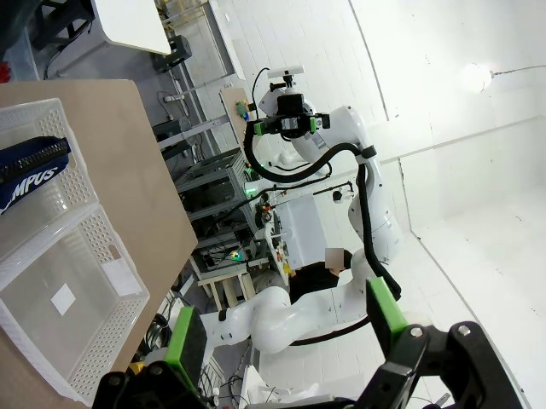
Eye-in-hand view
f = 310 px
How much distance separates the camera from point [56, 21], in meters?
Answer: Approximately 1.177m.
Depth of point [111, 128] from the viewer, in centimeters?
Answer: Its depth is about 69.2cm.
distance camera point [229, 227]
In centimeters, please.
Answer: Close to 259.4cm.
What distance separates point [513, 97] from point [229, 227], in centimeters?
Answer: approx 408.1cm
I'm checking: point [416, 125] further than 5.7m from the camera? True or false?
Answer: false
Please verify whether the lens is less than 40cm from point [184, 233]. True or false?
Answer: false
